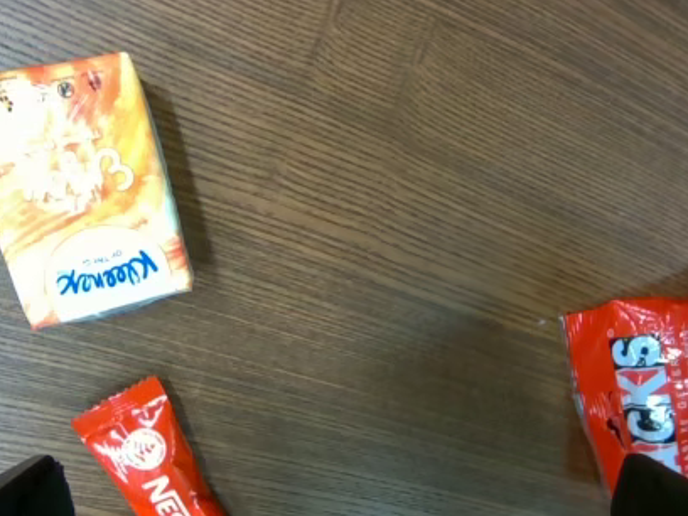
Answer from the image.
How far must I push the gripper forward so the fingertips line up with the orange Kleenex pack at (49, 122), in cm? 9.1cm.
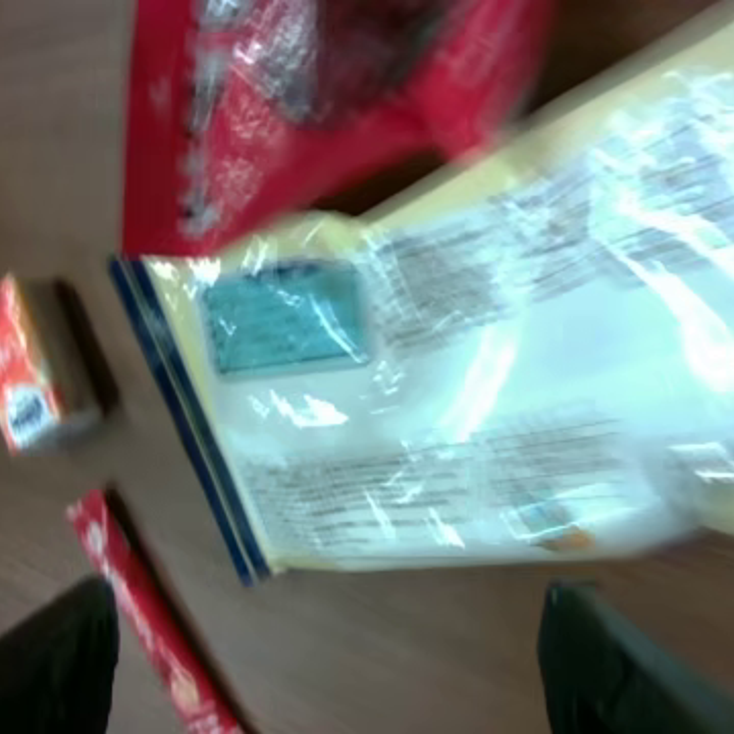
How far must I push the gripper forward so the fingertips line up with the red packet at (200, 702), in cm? 14.0cm.
